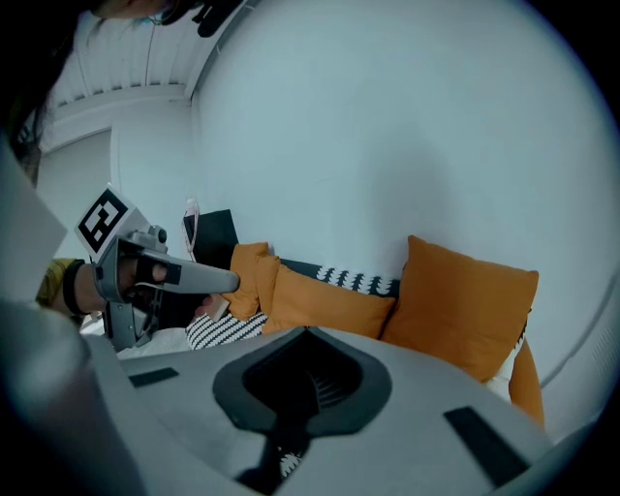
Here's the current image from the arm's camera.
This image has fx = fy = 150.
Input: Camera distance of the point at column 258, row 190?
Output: Roughly 79 cm from the viewpoint.
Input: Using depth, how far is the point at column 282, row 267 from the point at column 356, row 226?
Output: That's roughly 39 cm.
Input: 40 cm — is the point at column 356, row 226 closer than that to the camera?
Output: nope
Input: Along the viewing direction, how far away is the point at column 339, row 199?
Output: The depth is 50 cm.
